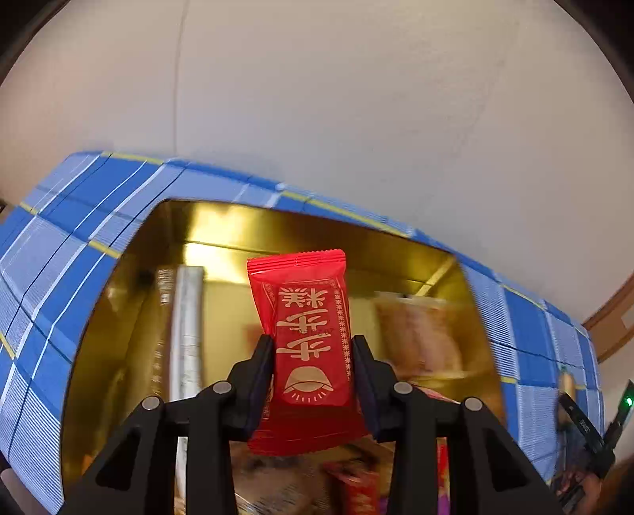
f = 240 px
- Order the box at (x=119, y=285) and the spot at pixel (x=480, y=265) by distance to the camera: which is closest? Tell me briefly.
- The box at (x=119, y=285) is nearer.
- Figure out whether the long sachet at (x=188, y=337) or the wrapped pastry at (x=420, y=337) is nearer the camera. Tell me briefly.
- Looks like the long sachet.
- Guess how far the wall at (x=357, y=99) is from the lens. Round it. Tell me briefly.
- Roughly 22 centimetres.
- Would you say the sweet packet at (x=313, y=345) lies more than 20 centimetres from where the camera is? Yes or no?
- No.
